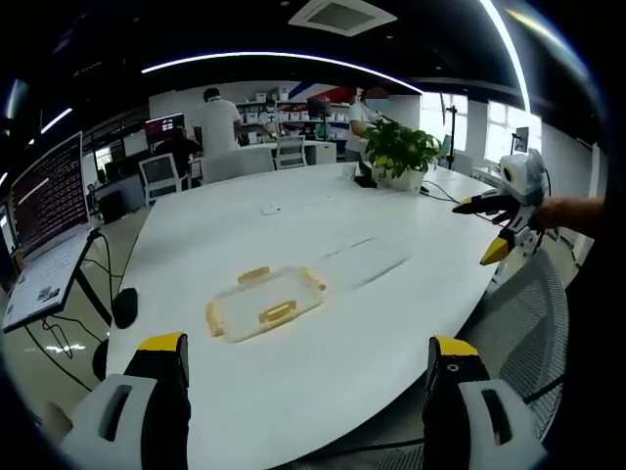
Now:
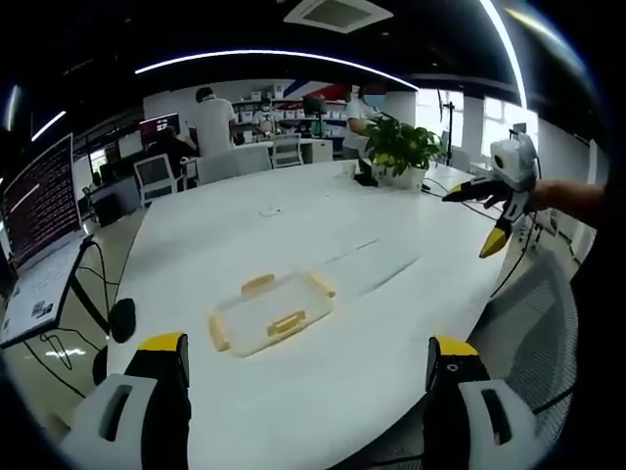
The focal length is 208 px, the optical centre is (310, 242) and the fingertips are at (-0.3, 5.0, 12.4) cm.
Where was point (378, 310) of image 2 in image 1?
[368, 304]
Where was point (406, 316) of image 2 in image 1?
[397, 311]
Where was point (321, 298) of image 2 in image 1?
[313, 290]
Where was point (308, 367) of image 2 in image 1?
[297, 354]
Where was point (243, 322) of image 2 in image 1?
[237, 310]
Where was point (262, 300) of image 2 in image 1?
[257, 290]
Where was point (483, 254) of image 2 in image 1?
[484, 261]
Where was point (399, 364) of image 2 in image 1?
[388, 354]
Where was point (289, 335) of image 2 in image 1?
[280, 323]
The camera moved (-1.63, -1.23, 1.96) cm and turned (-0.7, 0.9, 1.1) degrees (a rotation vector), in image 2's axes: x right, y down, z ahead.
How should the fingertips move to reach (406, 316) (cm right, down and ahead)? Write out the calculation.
Match in image 1: (397, 311)
Lens distortion: too large to triangulate
Depth by eye ≈ 28.8 cm
Right of the camera ≈ 15.2 cm
Down from the camera ≈ 11.7 cm
Offset = (right, down, depth) − fingertips = (15.2, 11.7, 28.8) − (-0.3, 5.0, 12.4) = (15.5, 6.7, 16.4) cm
Is that point where the fingertips would close? no
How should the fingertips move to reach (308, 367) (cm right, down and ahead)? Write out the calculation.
Match in image 1: (297, 354)
Lens distortion: too large to triangulate
Depth by eye ≈ 22.9 cm
Right of the camera ≈ -0.2 cm
Down from the camera ≈ 15.9 cm
Offset = (right, down, depth) − fingertips = (-0.2, 15.9, 22.9) − (-0.3, 5.0, 12.4) = (0.1, 10.9, 10.5) cm
Is that point where the fingertips would close? no
